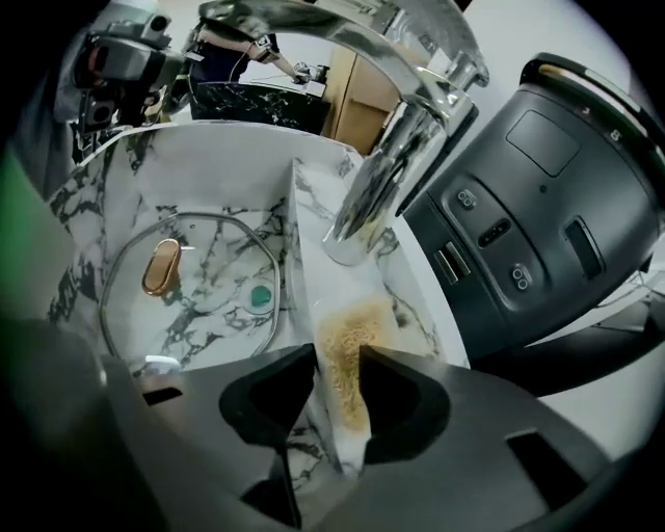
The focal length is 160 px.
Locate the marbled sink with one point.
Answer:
[113,177]

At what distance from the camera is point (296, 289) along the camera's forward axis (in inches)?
6.25

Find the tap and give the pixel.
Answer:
[390, 155]

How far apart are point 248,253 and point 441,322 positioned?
288 millimetres

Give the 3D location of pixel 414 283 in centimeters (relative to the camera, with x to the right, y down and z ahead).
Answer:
(6.6, 1.2, 12.5)

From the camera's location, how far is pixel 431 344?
10.6 cm

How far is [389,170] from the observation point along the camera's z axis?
0.268ft

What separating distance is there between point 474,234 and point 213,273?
560 millimetres

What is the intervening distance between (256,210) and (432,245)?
482 millimetres

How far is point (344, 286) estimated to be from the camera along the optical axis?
137 mm

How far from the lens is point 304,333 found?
0.446ft

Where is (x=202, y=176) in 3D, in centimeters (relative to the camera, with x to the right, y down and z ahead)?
(-24.4, -16.9, 20.8)

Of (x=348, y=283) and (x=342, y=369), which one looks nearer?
(x=342, y=369)

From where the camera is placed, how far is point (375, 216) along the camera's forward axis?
0.107 m

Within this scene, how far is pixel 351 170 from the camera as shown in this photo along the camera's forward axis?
21.2cm

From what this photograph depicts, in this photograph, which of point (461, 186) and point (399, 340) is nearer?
point (399, 340)

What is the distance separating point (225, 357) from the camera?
0.536 feet

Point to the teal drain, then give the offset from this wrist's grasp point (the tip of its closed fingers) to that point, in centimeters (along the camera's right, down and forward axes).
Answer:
(262,298), offset (-10.7, -0.7, 12.0)

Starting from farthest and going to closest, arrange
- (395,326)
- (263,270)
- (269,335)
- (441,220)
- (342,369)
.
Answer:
1. (441,220)
2. (263,270)
3. (269,335)
4. (395,326)
5. (342,369)

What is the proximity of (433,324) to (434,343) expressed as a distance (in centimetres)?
1.5
